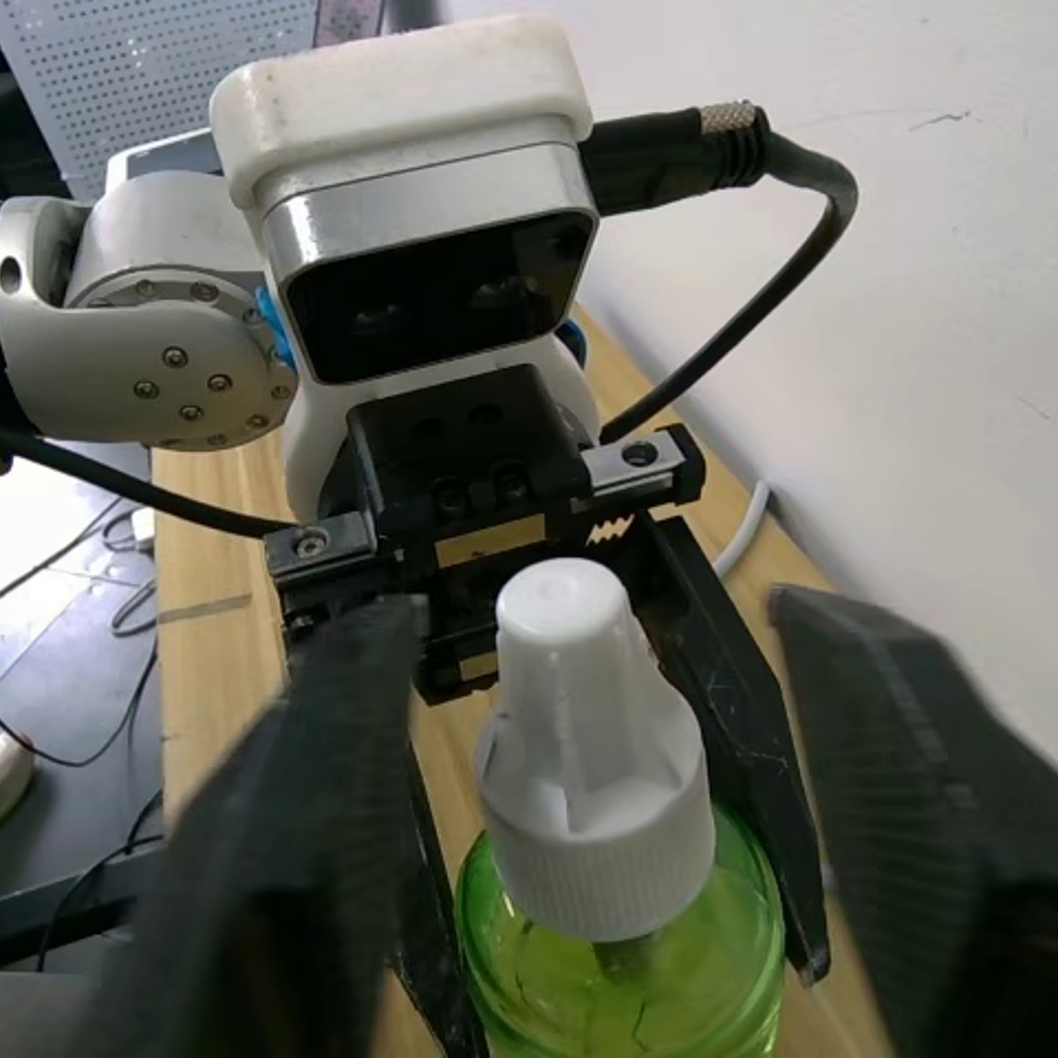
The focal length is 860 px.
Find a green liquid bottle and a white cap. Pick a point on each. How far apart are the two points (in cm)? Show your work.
Green liquid bottle: pixel (620, 920), depth ≈ 10.2 cm
White cap: pixel (591, 759), depth ≈ 9.7 cm
Gap in the image plane ≈ 2.1 cm
Depth gap = 10.2 - 9.7 = 0.5 cm
Total distance = sqrt(gap in the image plane^2 + depth gap^2) = sqrt(2.1^2 + 0.5^2) = 2.2 cm
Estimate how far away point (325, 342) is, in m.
0.125
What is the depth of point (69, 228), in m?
0.208
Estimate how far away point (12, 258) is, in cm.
19.0
